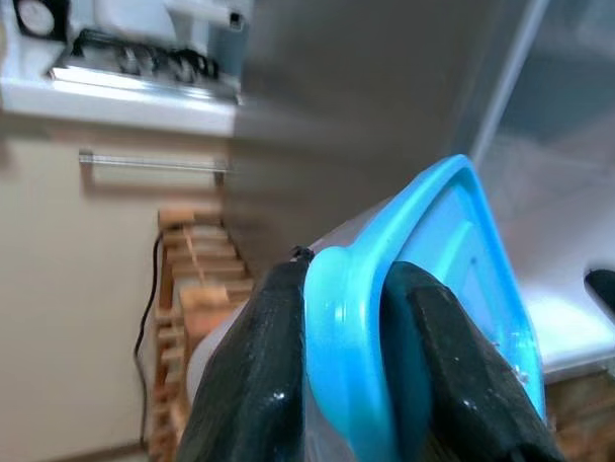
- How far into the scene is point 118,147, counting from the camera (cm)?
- Seen from the camera, point 118,147 lies at a depth of 55.6 cm.
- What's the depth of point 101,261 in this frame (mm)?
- The depth of point 101,261 is 620 mm.
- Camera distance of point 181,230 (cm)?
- Point 181,230 lies at roughly 59.7 cm from the camera.
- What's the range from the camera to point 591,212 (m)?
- The z-distance from the camera to point 591,212 is 0.504 m.
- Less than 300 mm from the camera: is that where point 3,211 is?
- no
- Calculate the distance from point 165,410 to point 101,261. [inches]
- Measured in 3D, the distance from point 165,410 to point 101,261 is 12.4 in.
